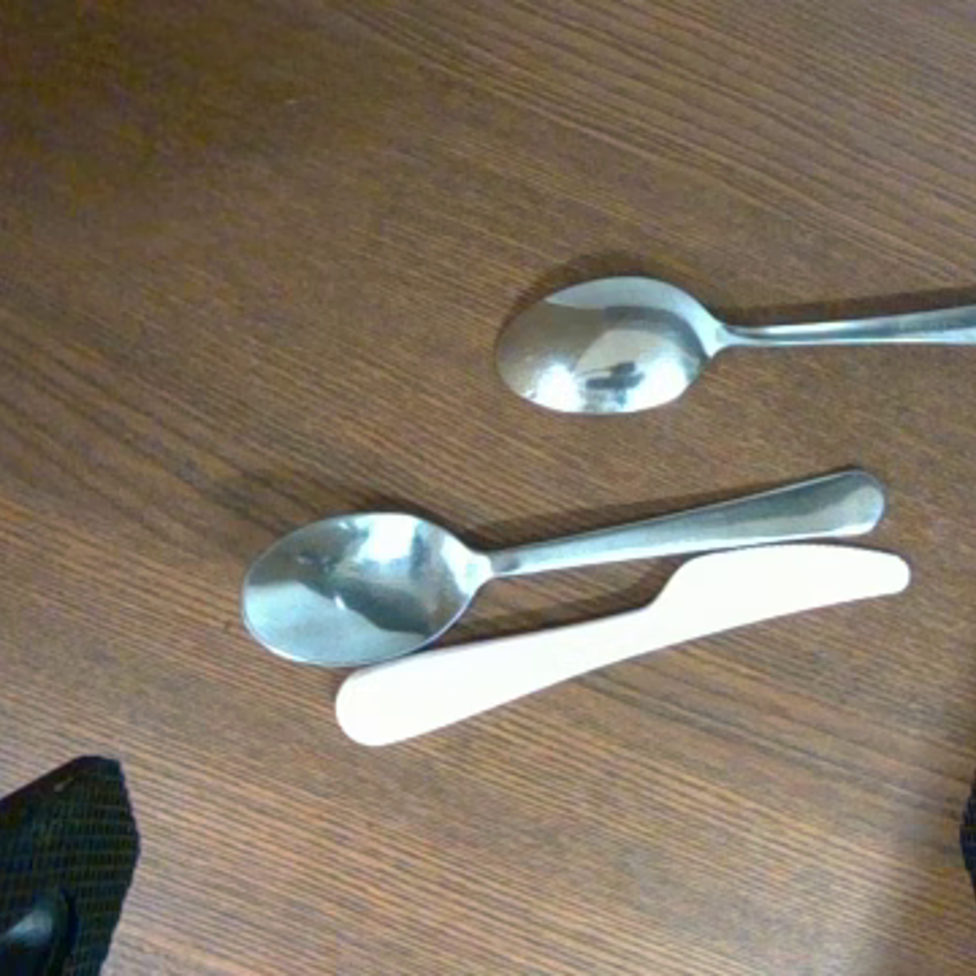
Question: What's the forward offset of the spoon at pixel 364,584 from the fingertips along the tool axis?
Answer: 13.5 centimetres

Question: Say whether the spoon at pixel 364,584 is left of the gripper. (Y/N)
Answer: Y

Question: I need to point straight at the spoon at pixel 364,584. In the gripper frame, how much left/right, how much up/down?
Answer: left: 5.2 centimetres, then down: 5.7 centimetres

